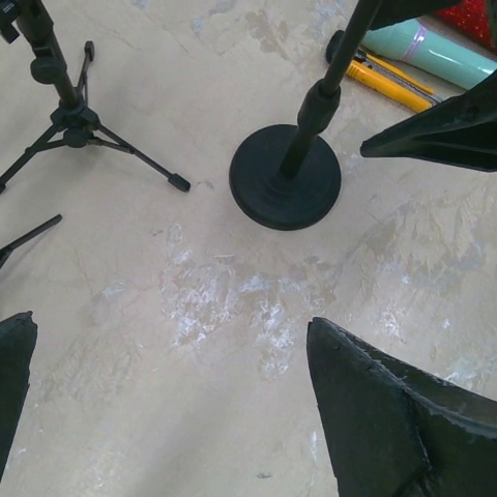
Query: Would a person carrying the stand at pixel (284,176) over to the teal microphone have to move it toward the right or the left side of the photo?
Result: right
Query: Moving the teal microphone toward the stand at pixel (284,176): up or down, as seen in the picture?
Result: down
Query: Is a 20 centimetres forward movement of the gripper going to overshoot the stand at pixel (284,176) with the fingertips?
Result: no
